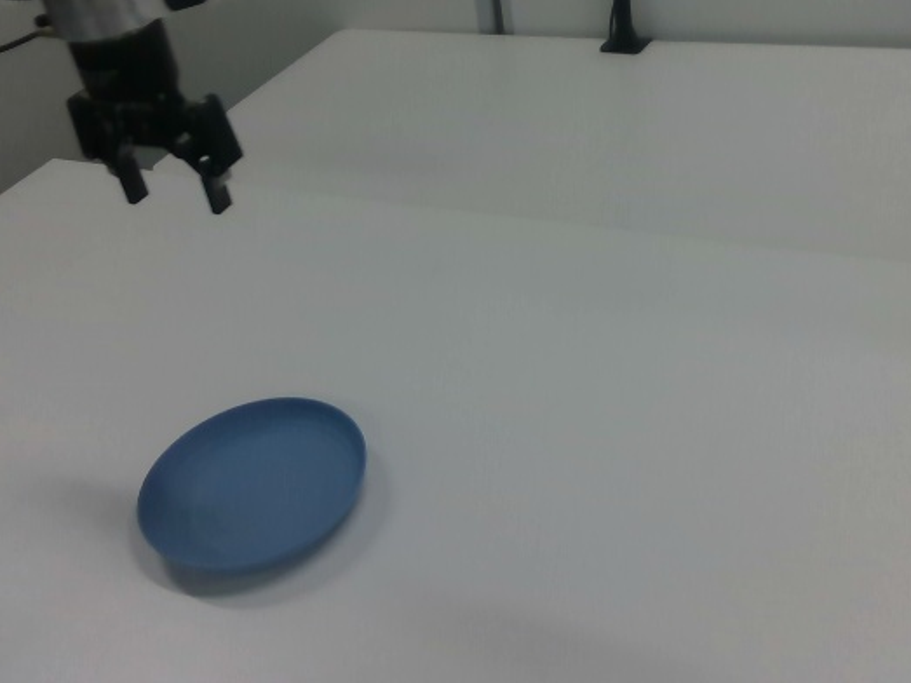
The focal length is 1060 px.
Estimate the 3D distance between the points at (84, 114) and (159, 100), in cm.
8.7
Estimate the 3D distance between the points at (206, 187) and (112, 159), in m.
0.095
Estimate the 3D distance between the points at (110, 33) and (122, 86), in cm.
4.5
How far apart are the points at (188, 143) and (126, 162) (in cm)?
8.9
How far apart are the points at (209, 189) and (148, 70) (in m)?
0.112
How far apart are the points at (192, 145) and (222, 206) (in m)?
0.058
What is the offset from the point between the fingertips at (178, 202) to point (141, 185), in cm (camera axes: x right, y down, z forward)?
-3.8, -1.7, 1.8
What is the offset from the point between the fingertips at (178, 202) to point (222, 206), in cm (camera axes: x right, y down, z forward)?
4.6, 0.5, -3.1
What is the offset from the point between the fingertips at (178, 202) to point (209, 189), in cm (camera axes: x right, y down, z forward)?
3.8, -0.9, -4.0
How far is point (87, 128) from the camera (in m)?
0.904
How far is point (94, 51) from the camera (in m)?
0.819
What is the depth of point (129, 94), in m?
0.833
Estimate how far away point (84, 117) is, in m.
0.897
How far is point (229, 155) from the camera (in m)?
0.873
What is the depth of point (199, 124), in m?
0.846
